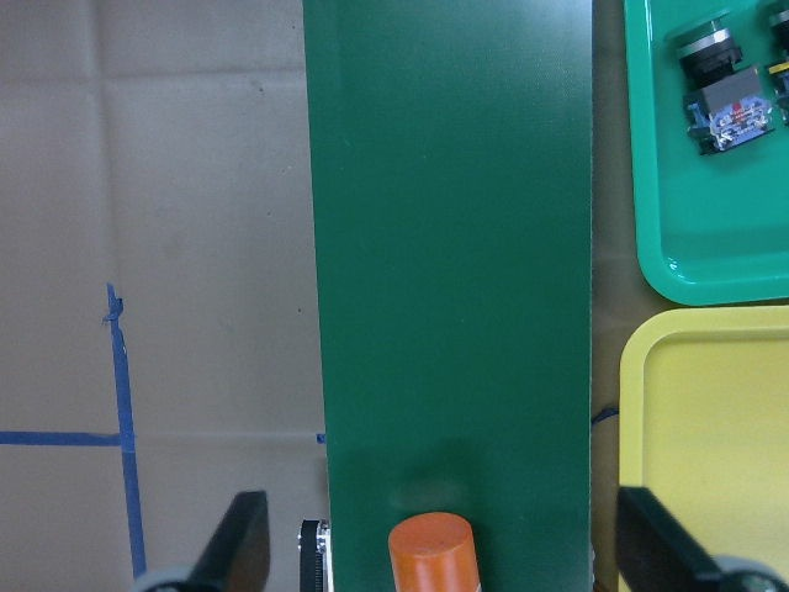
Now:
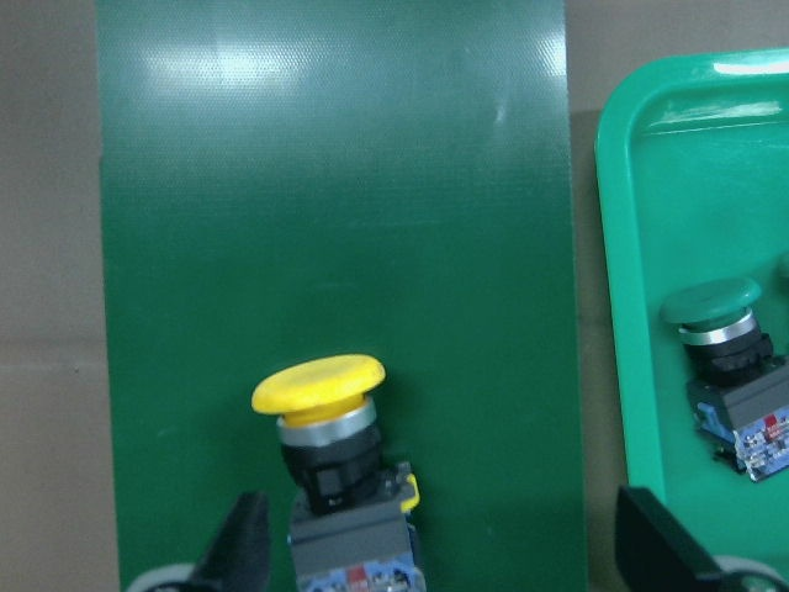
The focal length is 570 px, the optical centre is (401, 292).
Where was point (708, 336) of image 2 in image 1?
[694, 46]
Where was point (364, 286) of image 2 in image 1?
out of view
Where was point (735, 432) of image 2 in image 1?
[710, 115]
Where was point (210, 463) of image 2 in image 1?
[360, 94]
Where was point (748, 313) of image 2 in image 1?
[725, 28]
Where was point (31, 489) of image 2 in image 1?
[229, 169]
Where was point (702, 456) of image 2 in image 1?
[691, 153]
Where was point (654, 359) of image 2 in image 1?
[658, 79]
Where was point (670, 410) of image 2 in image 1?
[669, 118]
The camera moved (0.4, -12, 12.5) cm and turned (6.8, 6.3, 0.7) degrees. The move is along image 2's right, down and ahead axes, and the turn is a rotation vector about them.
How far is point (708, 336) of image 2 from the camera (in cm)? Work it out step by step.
In image 1: (694, 46)
Lens distortion: small
With the camera's turn undone = (694, 46) rotated by (-6.8, -6.3, -0.7) degrees = (606, 129)
Parallax in y = 129 - 336 = -207 px
Pixels from centre = 129 - 292 = -163 px
Depth = (focal length * move down - pixels from centre * move ahead) / parallax = (570 * (-12) - (-163) * 12.5) / (-207) = (-6840 - (-2037.5)) / (-207) = -4802.5 / (-207) = 23.2 cm
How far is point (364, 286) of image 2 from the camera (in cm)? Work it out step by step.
In image 1: out of view, so can't triangulate
Depth: about 17.9 cm
